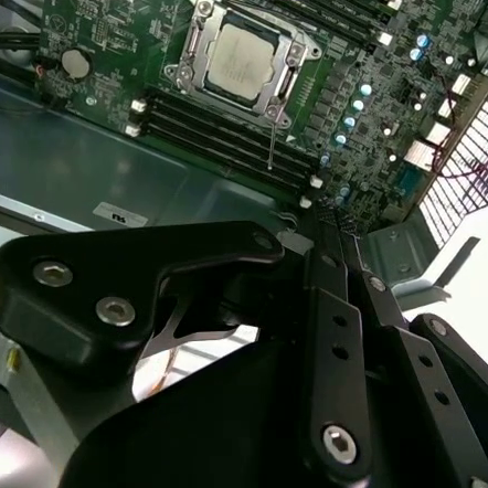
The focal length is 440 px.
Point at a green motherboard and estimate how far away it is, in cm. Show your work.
Pixel: (184, 74)
Endpoints: (73, 113), (436, 113)
Span in pixels = 436 − 73 = 363 px
Real span ≈ 28.4 cm
Depth = focal length × real span / span in pixels = 440 × 28.4 / 363 = 34.4 cm
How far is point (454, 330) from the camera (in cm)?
11.9
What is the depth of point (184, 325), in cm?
10.2
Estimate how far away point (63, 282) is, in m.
0.074
